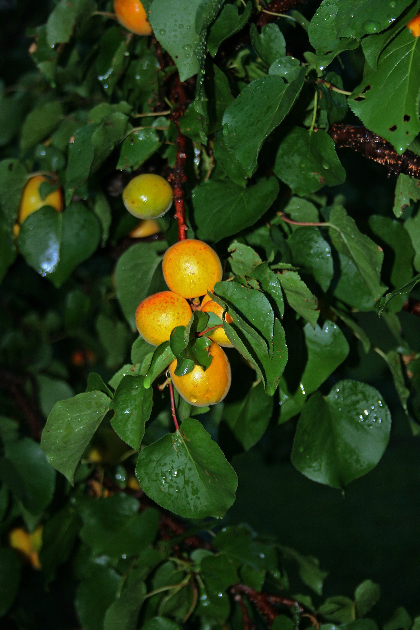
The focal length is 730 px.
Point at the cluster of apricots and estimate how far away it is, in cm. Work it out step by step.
Position in the image: (177, 310)
Opposite edges: (178, 242), (202, 406)
Apparent size = √((202 - 178)² + (406 - 242)²) = 166 px
Actual size ≈ 10.6 cm
Distance = focal length × actual size / apparent size = 730 × 10.6 / 166 = 46.6 cm
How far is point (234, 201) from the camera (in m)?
0.53
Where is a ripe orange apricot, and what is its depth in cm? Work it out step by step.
Position in the image: (204, 380)
Opposite edges: (180, 395), (230, 364)
Apparent size = √((230 - 180)² + (395 - 364)²) = 59 px
Actual size ≈ 3.7 cm
Distance = focal length × actual size / apparent size = 730 × 3.7 / 59 = 45.8 cm
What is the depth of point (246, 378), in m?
0.57
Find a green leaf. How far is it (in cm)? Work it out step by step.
Position in the image: (342, 433)
Opposite edges: (309, 477), (374, 389)
Apparent size = √((374 - 309)² + (477 - 389)²) = 109 px
Actual size ≈ 8.5 cm
Distance = focal length × actual size / apparent size = 730 × 8.5 / 109 = 56.9 cm
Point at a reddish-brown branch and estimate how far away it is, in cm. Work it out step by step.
Position in the image: (180, 156)
Opposite edges: (178, 77), (180, 239)
Apparent size = √((180 - 178)² + (239 - 77)²) = 162 px
Actual size ≈ 12.0 cm
Distance = focal length × actual size / apparent size = 730 × 12.0 / 162 = 54.1 cm
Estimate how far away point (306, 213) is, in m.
0.58
